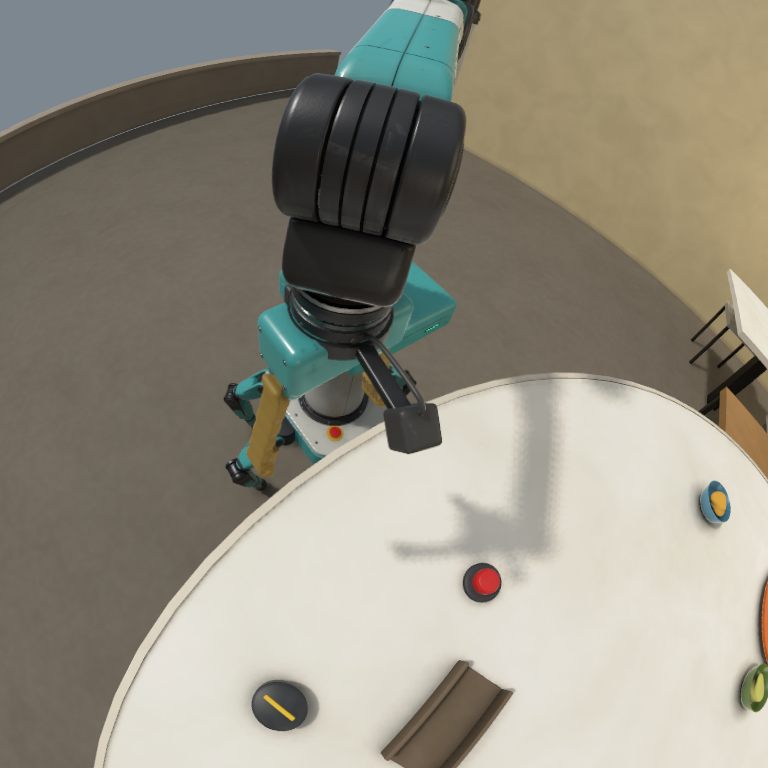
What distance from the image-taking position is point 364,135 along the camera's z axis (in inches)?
5.00

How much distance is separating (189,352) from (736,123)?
13.558ft

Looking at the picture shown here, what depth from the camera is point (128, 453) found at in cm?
126.6

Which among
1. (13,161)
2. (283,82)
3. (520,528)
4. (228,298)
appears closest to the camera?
(520,528)

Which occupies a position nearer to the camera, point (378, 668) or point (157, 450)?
point (378, 668)

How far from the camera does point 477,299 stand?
2147 millimetres

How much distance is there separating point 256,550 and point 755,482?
1491 mm

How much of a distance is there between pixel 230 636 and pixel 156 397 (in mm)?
1228

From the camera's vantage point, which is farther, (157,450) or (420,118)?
(157,450)

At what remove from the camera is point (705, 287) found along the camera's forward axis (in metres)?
2.701

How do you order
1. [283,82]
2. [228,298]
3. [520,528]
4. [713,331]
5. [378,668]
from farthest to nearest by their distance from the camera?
[283,82]
[713,331]
[228,298]
[520,528]
[378,668]

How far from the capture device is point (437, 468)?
0.694 m

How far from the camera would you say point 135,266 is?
177.6cm

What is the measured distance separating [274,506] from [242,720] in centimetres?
35.4

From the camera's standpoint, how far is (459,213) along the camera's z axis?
2675 millimetres

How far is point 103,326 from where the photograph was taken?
5.034ft

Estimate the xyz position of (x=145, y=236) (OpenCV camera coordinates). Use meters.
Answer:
(-1.419, -0.878, 1.917)

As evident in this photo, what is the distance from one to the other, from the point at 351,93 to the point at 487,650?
70.5cm

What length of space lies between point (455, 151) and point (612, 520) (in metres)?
0.825

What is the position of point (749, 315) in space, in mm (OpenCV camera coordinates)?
(2245, -421, 1634)

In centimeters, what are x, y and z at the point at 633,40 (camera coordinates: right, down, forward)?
(202.8, -279.2, 182.5)

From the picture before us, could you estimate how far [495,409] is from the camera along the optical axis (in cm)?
79.5

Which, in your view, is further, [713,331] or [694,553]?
[713,331]
